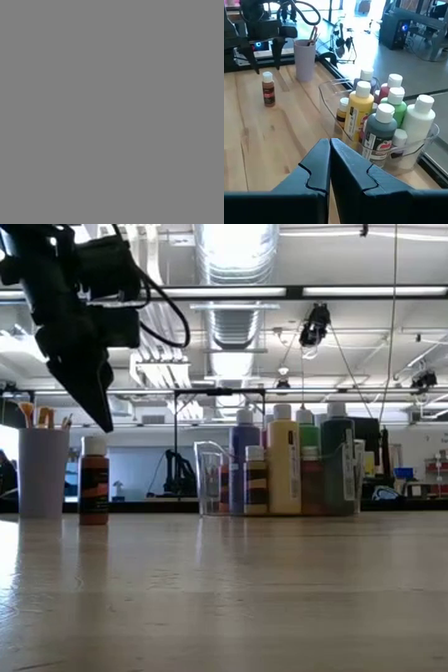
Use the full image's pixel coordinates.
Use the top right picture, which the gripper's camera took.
Query: Is the purple cup near (305, 60)'s width bigger than 4 centimeters?
Result: yes
Query: i need the depth for the purple cup near (305, 60)
Result: It's about 70.0 centimeters away.
Query: From the image, estimate how long the purple cup near (305, 60) really is.
Result: That's around 14.2 centimeters.
